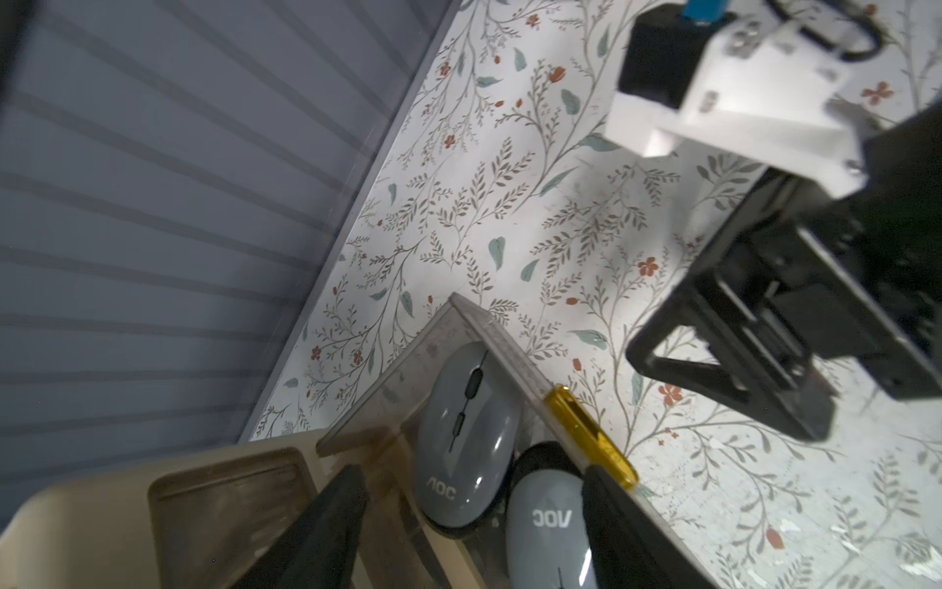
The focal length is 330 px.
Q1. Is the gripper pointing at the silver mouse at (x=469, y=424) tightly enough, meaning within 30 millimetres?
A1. no

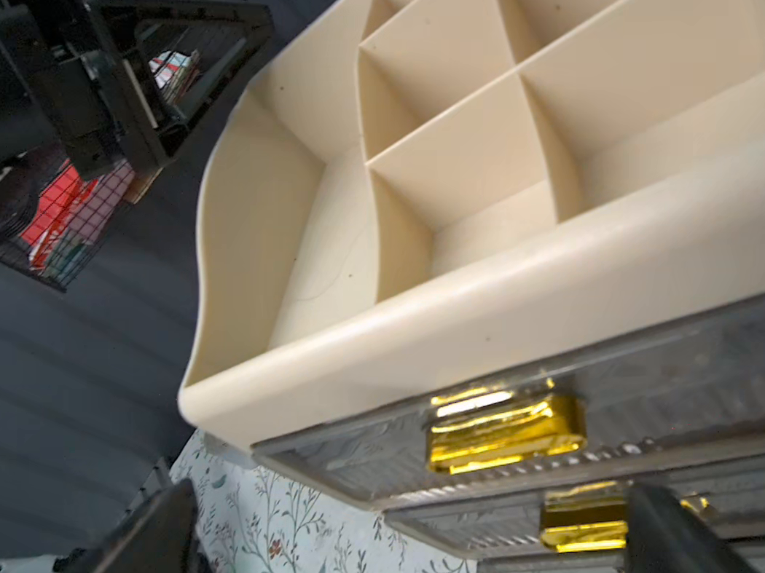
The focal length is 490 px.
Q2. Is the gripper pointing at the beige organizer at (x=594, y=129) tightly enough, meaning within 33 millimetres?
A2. no

